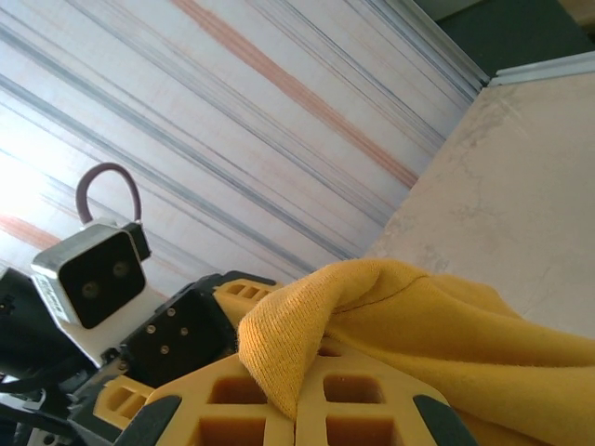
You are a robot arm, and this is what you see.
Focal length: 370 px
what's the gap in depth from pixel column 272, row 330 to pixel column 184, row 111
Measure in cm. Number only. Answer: 63.0
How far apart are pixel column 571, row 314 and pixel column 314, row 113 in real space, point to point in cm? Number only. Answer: 54.8
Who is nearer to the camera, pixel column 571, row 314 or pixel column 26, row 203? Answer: pixel column 571, row 314
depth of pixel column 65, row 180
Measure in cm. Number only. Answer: 69.0
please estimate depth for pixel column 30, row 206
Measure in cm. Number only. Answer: 69.0
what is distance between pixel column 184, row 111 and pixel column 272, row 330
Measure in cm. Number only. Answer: 70.2
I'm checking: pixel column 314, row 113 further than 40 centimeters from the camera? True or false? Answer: true
